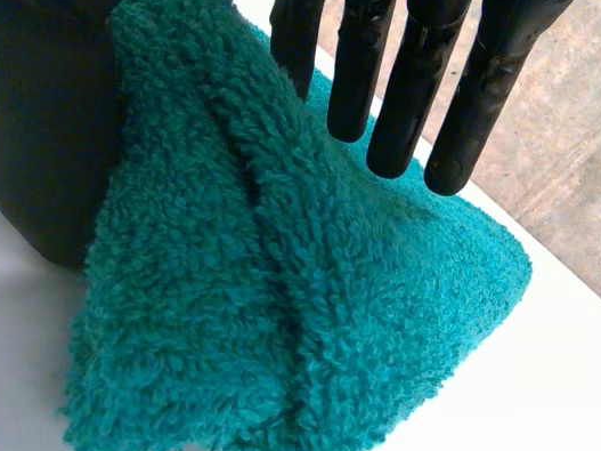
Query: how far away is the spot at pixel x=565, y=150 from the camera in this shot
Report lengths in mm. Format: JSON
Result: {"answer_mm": 585}
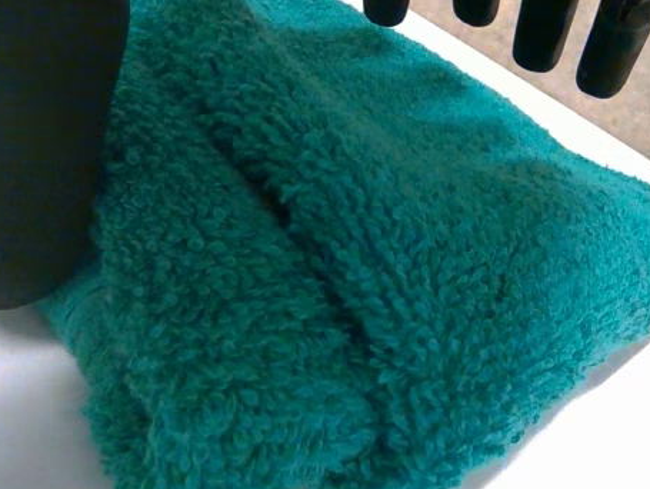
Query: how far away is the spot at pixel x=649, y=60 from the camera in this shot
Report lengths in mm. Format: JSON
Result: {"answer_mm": 595}
